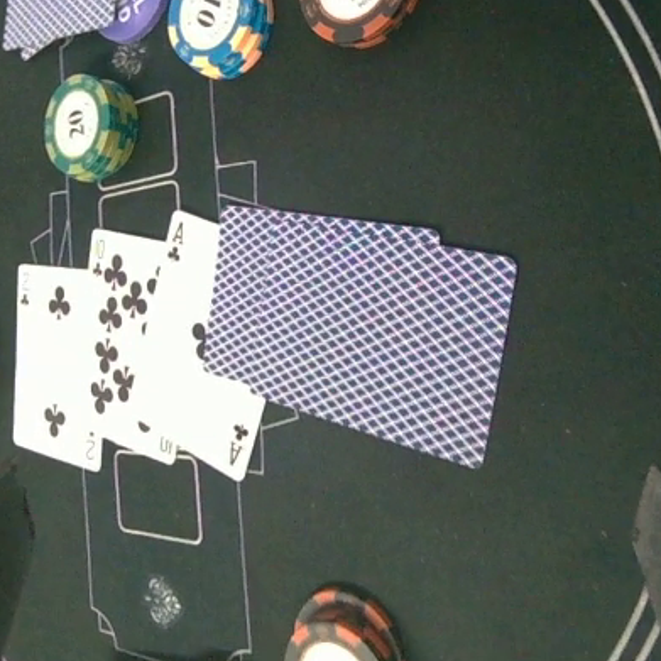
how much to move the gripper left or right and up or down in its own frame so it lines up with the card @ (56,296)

Left 4.8 inches, down 2.6 inches.

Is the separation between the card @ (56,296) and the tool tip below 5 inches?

No.

